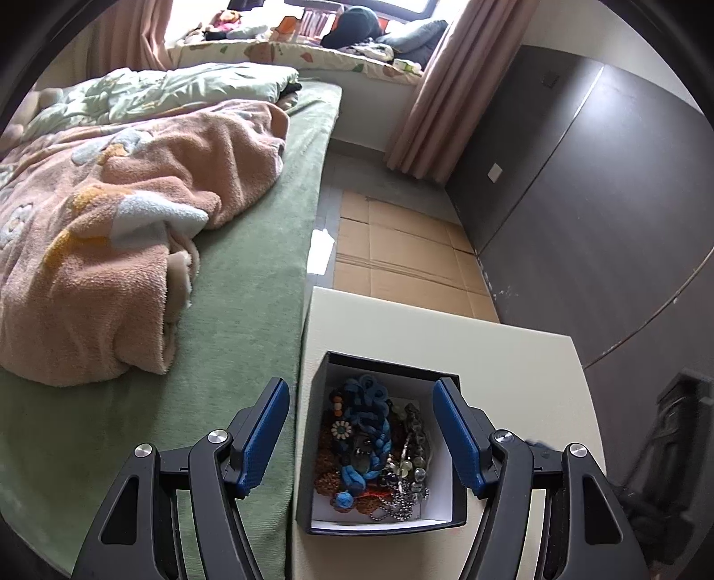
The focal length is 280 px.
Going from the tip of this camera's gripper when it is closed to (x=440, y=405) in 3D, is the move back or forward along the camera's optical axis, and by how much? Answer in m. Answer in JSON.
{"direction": "back", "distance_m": 0.022}

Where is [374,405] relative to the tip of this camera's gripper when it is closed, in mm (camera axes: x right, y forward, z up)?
(11, 55, -32)

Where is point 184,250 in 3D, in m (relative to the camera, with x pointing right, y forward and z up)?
(-0.157, 0.207, 0.054)

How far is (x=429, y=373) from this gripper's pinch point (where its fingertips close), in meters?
0.081

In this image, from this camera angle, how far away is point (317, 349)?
240mm

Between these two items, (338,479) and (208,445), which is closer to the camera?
(208,445)

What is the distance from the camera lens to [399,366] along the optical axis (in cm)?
18.6

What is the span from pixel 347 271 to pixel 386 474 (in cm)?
82.1

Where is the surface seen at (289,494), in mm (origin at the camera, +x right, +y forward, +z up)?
(-52, 166, -136)

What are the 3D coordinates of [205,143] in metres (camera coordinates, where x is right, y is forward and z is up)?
(-0.199, 0.267, 0.216)

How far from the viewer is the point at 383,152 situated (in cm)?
148.6

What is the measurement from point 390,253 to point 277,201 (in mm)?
762

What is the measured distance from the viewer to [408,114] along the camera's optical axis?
1198mm

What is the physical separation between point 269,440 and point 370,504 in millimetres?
118

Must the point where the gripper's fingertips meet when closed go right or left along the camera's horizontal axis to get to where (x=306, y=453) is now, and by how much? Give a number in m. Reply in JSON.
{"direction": "left", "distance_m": 0.032}

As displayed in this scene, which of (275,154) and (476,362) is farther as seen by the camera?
(275,154)

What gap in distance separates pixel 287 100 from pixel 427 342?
75.9cm

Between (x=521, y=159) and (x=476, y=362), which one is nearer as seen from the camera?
(x=476, y=362)

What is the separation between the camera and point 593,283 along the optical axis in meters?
0.608

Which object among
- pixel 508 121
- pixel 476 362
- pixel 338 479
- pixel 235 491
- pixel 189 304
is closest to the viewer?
pixel 235 491

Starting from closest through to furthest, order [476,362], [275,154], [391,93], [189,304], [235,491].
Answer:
1. [235,491]
2. [189,304]
3. [476,362]
4. [275,154]
5. [391,93]

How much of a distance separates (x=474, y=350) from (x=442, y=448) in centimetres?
14.7

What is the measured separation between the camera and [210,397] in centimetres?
18.5

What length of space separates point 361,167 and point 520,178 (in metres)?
0.894

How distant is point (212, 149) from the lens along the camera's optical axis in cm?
27.1

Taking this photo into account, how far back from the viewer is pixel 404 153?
4.478ft

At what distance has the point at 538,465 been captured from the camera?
2.48 inches
